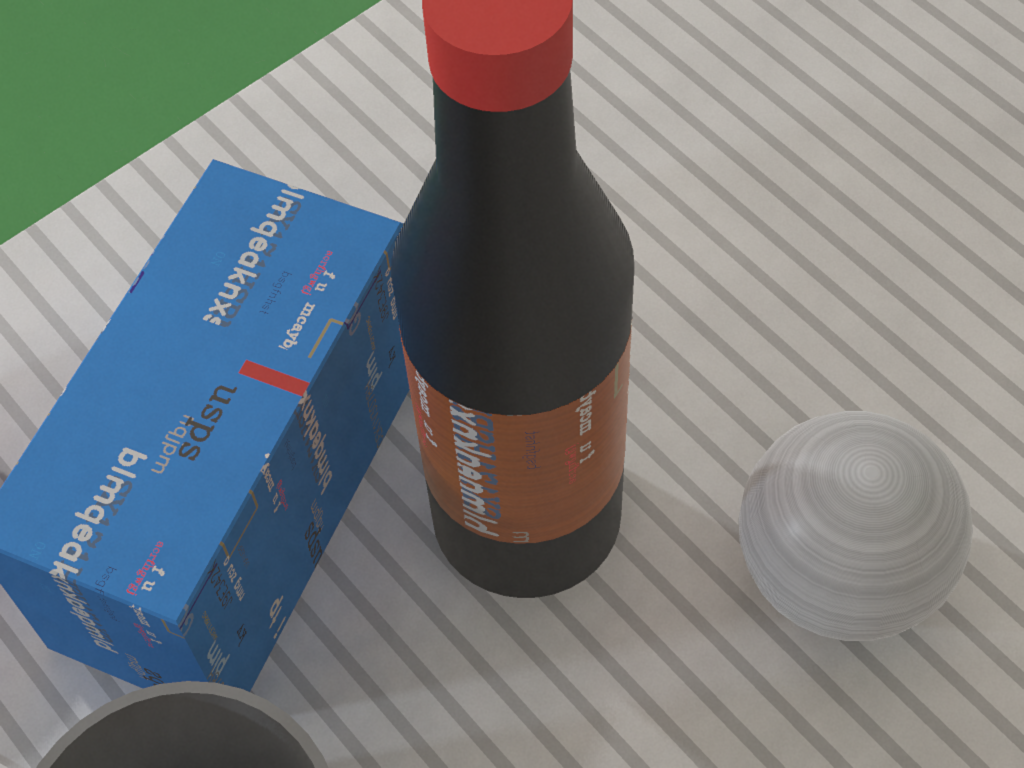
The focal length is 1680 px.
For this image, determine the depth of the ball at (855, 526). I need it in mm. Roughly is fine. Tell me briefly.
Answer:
I'd estimate 456 millimetres.
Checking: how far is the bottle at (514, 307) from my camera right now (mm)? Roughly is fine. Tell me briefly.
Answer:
Maybe 386 millimetres.
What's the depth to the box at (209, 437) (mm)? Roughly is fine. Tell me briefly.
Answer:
457 millimetres or so.
